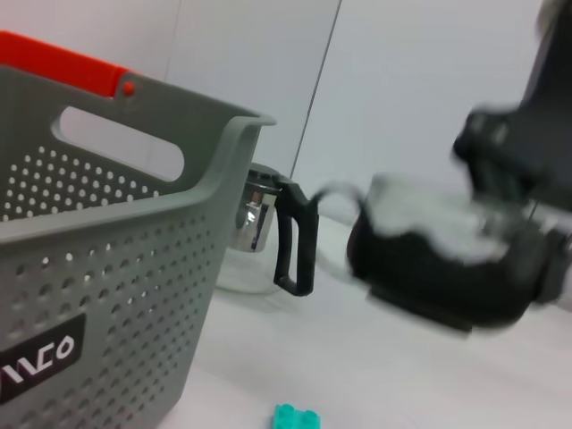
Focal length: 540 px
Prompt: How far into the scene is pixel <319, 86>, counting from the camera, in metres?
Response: 0.90 m

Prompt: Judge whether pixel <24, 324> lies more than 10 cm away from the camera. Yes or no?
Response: yes

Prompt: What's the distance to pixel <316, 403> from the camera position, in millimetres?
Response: 396 mm

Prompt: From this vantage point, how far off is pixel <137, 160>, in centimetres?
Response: 59 cm

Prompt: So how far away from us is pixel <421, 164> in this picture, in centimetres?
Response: 86 cm

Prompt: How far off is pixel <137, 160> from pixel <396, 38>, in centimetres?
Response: 46 cm

